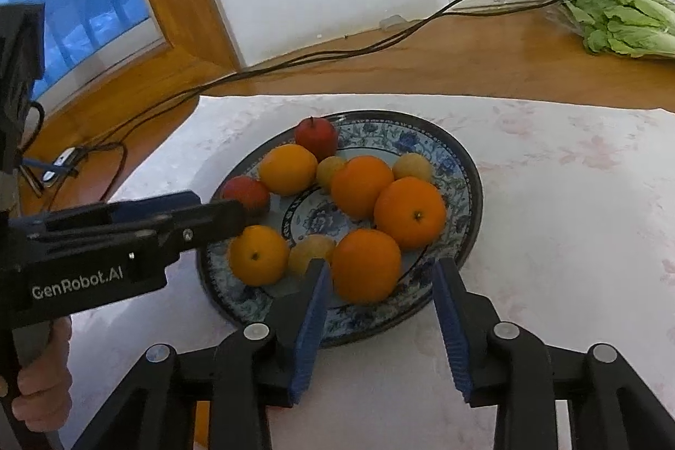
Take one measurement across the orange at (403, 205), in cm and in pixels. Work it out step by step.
Physical size ~ 3.4 cm
Endpoints: (385, 189), (438, 235)
Size in the image = sqrt((438 - 385)**2 + (235 - 189)**2) = 70 px
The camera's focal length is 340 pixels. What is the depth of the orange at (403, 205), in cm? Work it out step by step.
Depth = focal length * physical size / size in the image = 340 * 3.4 / 70 = 16.5 cm
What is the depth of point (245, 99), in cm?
37.1
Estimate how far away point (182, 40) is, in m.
0.403
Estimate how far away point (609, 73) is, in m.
0.283
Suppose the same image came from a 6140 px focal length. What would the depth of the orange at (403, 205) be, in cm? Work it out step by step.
Depth = focal length * physical size / size in the image = 6140 * 3.4 / 70 = 298.2 cm
